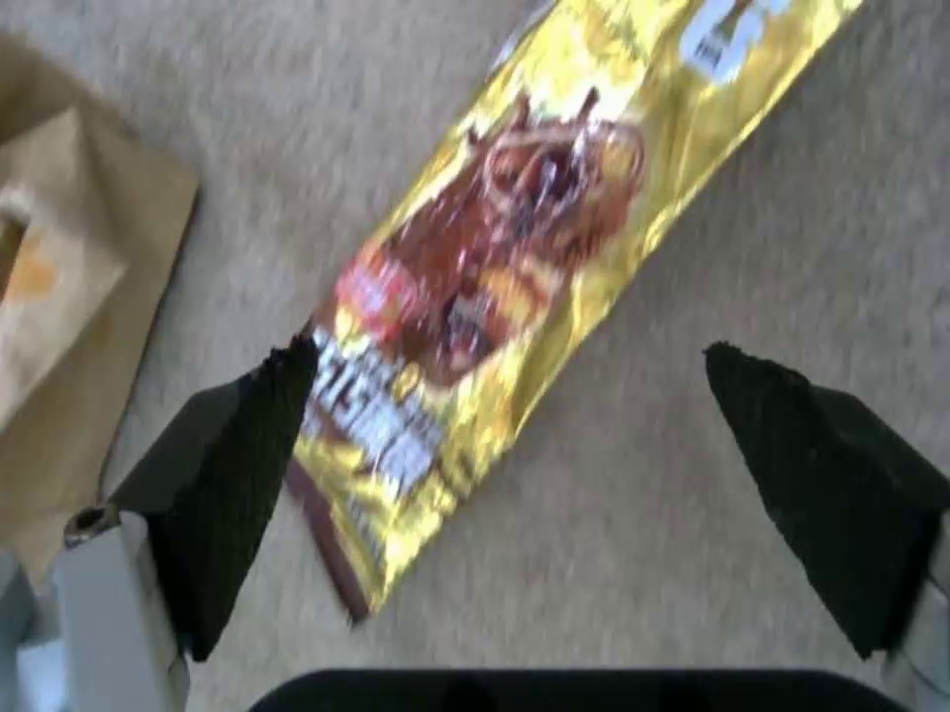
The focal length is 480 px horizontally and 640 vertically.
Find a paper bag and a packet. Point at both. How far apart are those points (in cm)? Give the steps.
Paper bag: at (70, 298), depth: about 16.2 cm
Packet: at (495, 288), depth: about 16.3 cm
Gap across the image: about 14.4 cm
Depth gap = 16.3 - 16.2 = 0.1 cm
Straight-line distance = sqrt(gap across the image^2 + depth gap^2) = sqrt(14.4^2 + 0.1^2) = 14.4 cm
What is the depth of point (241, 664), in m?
0.21
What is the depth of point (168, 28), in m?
0.20
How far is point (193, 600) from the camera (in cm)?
7.3
